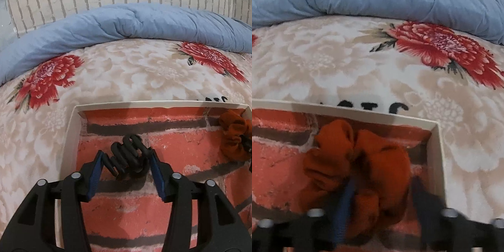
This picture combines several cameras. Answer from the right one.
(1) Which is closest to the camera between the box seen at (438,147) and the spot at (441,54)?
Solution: the box seen at (438,147)
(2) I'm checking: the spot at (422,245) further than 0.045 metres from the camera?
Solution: yes
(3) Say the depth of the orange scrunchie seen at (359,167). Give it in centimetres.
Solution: 13.0 centimetres
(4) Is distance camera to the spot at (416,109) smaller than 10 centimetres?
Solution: no
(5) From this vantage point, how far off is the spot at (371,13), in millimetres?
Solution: 380 millimetres
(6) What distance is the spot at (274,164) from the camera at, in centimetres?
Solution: 14.3 centimetres
